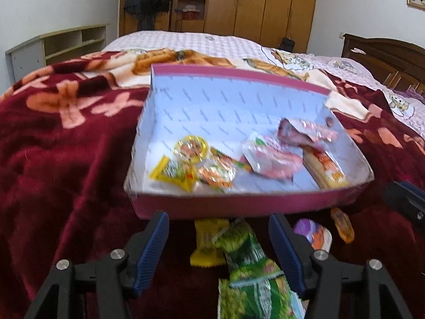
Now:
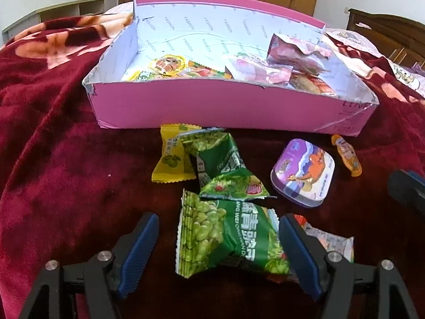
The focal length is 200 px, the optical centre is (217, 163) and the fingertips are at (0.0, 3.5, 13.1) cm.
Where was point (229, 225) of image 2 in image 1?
[251, 301]
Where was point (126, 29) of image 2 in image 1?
[145, 102]
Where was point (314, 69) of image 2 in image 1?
[320, 150]
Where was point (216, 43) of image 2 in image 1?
[230, 113]
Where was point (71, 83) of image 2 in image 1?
[99, 162]
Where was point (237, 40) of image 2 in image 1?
[250, 110]
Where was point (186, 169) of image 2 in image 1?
[218, 256]
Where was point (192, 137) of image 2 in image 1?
[221, 238]
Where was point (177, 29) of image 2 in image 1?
[194, 100]
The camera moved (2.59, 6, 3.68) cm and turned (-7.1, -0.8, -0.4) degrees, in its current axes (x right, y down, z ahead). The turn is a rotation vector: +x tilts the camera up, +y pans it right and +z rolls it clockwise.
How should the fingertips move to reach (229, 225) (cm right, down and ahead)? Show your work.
Same point in image 1: (251, 301)
Lens distortion: too large to triangulate
Estimated depth: about 9.9 cm
Right of the camera: about 0.7 cm
Down from the camera: about 3.2 cm
From the fingertips = (right, down, depth) - fingertips = (0.7, 3.2, 9.9) - (0.0, 3.5, 13.1) = (0.7, -0.3, -3.2) cm
Between the fingers? maybe
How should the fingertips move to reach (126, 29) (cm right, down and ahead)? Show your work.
Same point in image 1: (145, 102)
Lens distortion: too large to triangulate
Estimated depth: about 17.8 cm
Right of the camera: about -10.7 cm
Down from the camera: about -15.8 cm
From the fingertips = (right, down, depth) - fingertips = (-10.7, -15.8, 17.8) - (0.0, 3.5, 13.1) = (-10.7, -19.3, 4.7) cm
Between the fingers? no
